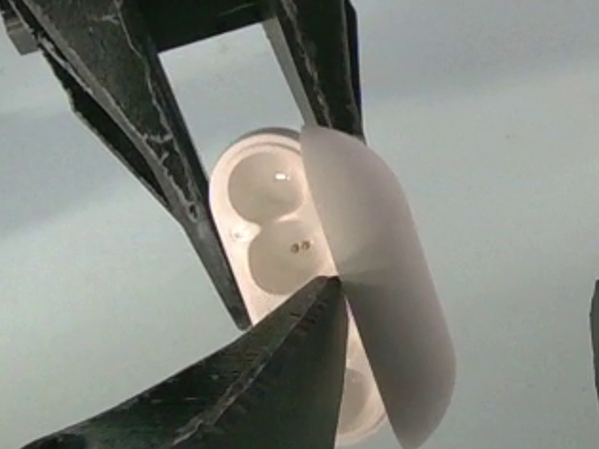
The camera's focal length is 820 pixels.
The point at (208, 160) has a depth from the camera of 571 millimetres.
The depth of the point at (580, 371) exceeds that of the point at (307, 16) by 305 millimetres.
Between the point at (491, 446) and the point at (124, 65), the one that comes first in depth is the point at (124, 65).
